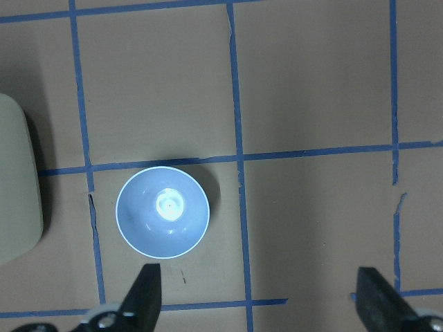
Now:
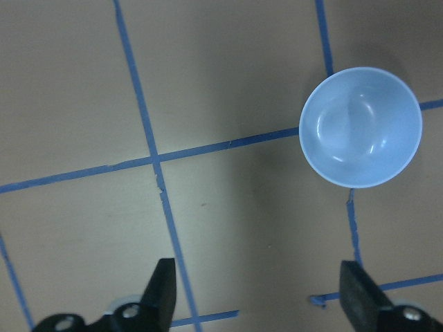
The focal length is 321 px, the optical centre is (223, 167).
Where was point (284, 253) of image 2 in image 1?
[336, 253]
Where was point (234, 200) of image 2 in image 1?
[300, 202]
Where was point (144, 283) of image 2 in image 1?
[210, 264]
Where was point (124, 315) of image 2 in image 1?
on the gripper
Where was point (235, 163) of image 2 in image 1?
[306, 170]
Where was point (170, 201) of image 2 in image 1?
[245, 195]
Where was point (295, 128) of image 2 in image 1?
[361, 146]
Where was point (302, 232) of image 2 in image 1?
[354, 237]
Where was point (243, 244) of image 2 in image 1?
[302, 240]
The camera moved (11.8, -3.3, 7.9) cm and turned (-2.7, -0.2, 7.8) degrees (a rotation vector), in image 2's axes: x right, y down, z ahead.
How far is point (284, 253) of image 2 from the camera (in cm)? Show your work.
Match in image 1: (336, 253)
Lens distortion: small
Corrected for the turn = (336, 253) rotated by (2.7, 0.2, -7.8) degrees = (346, 221)
Parallax in x = 346 - 284 = 62 px
Pixels from centre = 346 - 223 = 123 px
Depth = (focal length * move right - pixels from centre * move ahead) / parallax = (321 * 11.8 - 123 * 7.9) / 62 = (3787.8 - 971.7) / 62 = 2816.1 / 62 = 45.4 cm
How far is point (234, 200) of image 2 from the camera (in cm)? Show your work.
Match in image 1: (300, 202)
Lens distortion: small
Corrected for the turn = (300, 202) rotated by (2.7, 0.2, -7.8) degrees = (304, 176)
Parallax in x = 304 - 234 = 70 px
Pixels from centre = 304 - 223 = 81 px
Depth = (focal length * move right - pixels from centre * move ahead) / parallax = (321 * 11.8 - 81 * 7.9) / 70 = (3787.8 - 639.9) / 70 = 3147.9 / 70 = 45.0 cm
